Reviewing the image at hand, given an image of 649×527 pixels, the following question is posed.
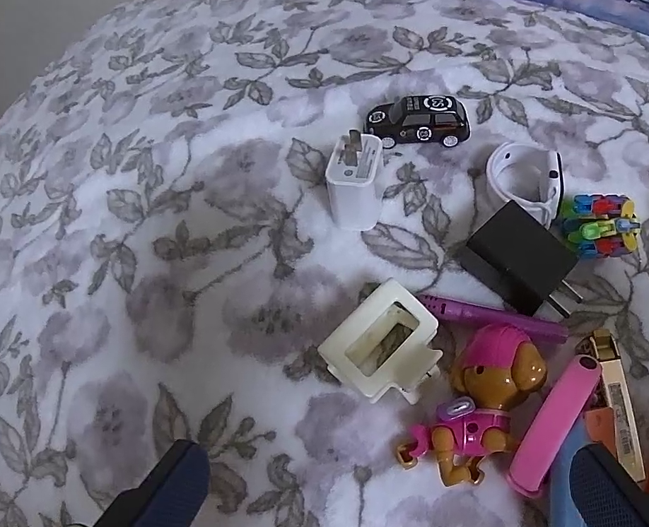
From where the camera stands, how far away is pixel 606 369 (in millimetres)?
173

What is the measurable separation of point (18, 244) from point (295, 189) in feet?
0.866

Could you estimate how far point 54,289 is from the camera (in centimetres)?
28.6

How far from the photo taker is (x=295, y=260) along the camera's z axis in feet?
0.844

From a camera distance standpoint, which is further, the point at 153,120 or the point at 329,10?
the point at 329,10

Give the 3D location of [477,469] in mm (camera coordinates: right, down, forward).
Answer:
(67, 92, 170)

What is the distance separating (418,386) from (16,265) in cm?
34.1

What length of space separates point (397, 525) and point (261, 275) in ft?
0.516

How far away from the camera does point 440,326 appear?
221 mm

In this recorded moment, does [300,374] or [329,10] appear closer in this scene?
[300,374]

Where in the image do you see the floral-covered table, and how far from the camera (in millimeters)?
[97, 257], 291 millimeters

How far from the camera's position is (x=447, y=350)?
0.701 feet

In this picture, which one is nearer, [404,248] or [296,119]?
[404,248]

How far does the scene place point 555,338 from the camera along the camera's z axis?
0.195 metres

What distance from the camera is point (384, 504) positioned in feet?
0.589

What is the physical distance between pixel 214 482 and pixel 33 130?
47.0 cm

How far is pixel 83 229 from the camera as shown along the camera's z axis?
0.310m

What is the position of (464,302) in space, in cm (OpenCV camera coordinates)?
(7.0, 1.9, 21.1)
